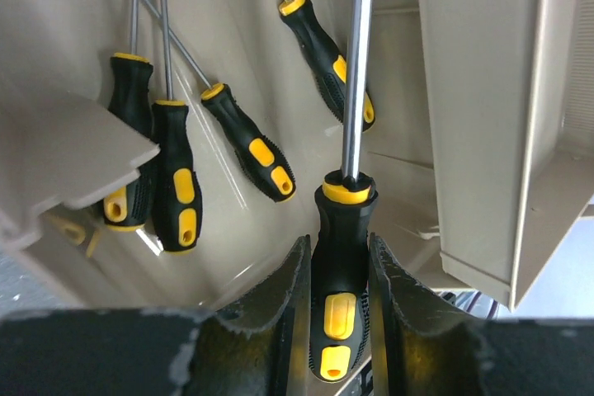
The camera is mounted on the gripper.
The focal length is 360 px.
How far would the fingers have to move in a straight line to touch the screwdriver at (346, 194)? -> From the fingertips, the distance to the screwdriver at (346, 194) comes to 3.4 centimeters.
